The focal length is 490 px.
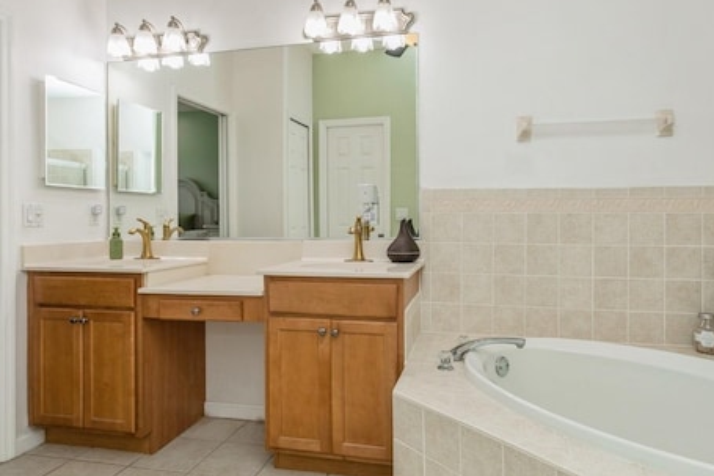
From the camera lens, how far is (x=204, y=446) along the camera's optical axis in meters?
2.41

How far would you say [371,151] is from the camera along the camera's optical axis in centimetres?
250

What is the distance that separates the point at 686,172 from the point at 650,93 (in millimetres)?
387

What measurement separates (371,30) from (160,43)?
123 centimetres

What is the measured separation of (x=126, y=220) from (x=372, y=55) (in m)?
1.70

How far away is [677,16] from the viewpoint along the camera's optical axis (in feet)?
6.82

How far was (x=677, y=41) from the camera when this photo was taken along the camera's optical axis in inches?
81.9

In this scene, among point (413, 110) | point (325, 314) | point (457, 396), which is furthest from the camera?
point (413, 110)

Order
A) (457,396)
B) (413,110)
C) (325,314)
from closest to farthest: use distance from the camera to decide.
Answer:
(457,396), (325,314), (413,110)

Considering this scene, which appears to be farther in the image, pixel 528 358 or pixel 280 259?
pixel 280 259

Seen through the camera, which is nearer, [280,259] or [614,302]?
[614,302]

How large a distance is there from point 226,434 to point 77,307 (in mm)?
956

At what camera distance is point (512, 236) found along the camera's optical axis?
7.53ft

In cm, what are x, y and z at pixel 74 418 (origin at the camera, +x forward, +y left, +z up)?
(235, 131, -84)

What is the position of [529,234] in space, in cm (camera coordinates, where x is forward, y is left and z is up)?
(228, -82, 2)

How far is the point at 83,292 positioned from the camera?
2.34 m

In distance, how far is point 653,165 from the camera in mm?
2128

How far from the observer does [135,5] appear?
281 centimetres

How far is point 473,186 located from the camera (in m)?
2.35

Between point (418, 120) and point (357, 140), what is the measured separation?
332 mm

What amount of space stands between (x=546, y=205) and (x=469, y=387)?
1.04 meters

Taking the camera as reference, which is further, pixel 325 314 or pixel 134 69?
pixel 134 69

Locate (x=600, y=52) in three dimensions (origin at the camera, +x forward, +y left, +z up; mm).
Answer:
(2171, -1128, 859)
